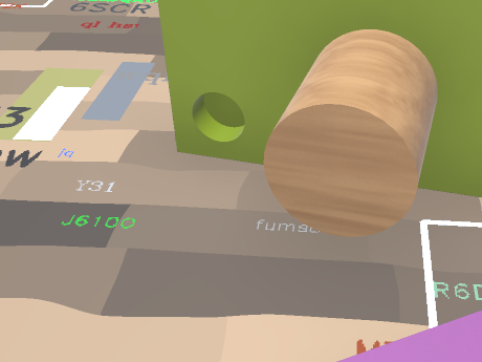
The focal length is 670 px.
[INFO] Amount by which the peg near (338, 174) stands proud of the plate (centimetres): 6.1cm
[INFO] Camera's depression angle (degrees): 34°
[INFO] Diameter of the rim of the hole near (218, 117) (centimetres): 2.4cm
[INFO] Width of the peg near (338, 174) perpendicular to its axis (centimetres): 5.1cm
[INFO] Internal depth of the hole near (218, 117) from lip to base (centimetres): 1.3cm
